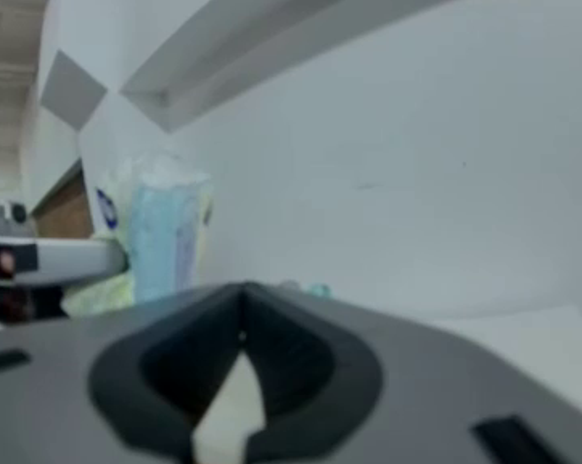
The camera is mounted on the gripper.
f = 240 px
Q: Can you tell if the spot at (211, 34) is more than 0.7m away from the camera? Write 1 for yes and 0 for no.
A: 0
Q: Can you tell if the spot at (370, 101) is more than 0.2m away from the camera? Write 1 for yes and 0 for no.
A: 1
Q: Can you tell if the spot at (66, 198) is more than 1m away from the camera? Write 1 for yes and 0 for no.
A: 1
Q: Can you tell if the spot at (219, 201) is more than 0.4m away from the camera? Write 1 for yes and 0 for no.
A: 1
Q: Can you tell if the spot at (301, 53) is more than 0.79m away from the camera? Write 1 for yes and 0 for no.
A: 0
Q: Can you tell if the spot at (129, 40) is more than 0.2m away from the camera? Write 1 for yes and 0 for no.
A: 1
